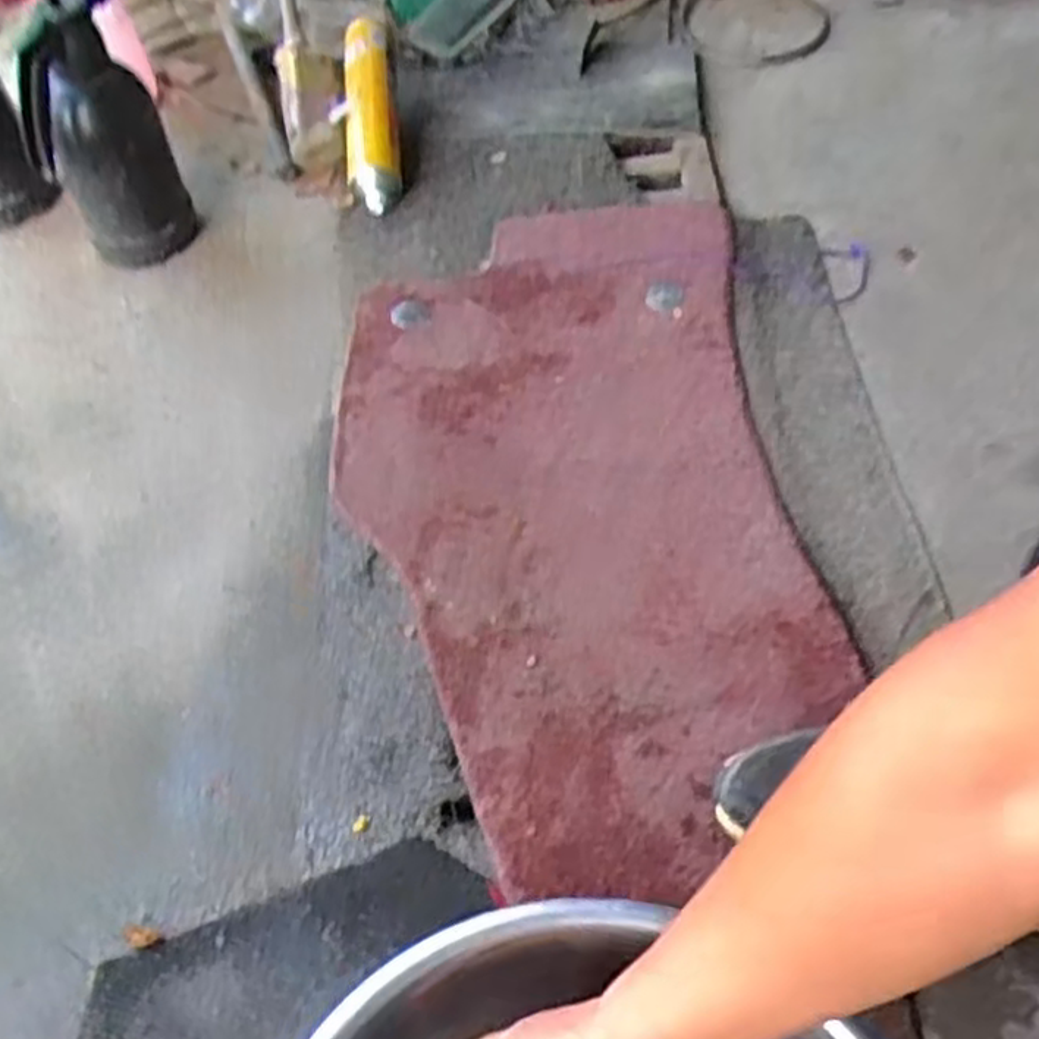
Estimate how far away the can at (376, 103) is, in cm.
123.9
